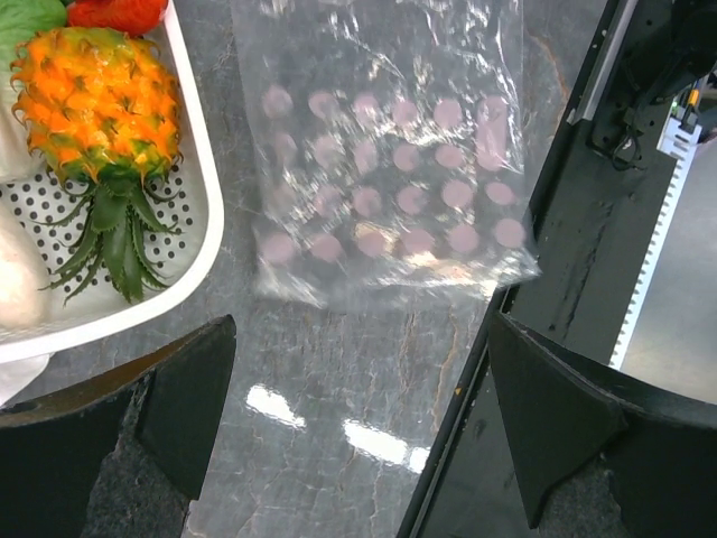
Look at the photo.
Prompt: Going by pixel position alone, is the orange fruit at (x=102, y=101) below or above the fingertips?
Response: Above.

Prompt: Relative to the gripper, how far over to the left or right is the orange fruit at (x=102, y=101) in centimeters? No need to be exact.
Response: Left: 17 cm.

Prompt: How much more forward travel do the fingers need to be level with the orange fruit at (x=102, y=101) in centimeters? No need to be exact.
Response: Roughly 18 cm.

